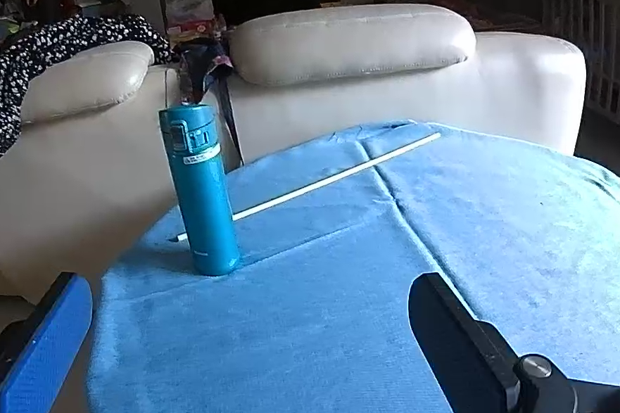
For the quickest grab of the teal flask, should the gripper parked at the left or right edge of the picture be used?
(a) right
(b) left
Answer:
b
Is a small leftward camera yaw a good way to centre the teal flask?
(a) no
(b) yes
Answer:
b
